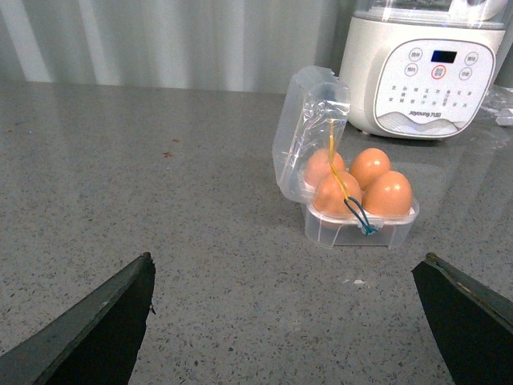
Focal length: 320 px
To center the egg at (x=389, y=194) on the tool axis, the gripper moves 0.102 m to the right and 0.061 m down.
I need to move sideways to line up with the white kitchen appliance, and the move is 0.208 m to the right.
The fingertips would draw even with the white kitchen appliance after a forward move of 0.375 m.
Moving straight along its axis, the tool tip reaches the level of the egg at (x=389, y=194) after 0.153 m.
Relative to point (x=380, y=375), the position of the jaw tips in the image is higher.
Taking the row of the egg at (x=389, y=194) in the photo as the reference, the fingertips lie below it.
